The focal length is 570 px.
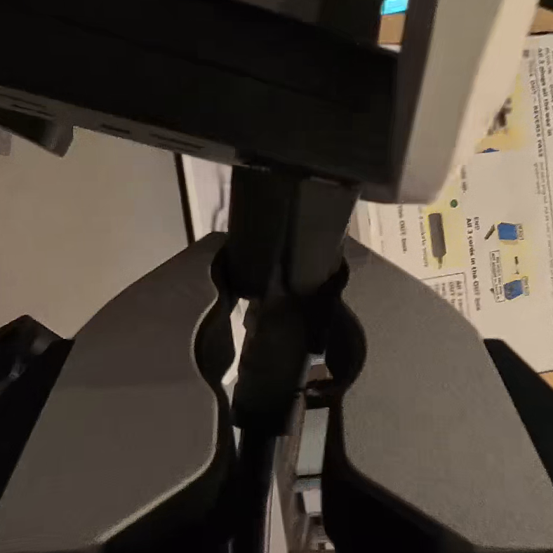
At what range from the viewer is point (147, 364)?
0.090 metres

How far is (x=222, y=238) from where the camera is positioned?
12.4 centimetres

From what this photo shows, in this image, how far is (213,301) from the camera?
0.344 ft

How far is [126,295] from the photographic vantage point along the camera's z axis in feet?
0.350

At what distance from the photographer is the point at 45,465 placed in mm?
74
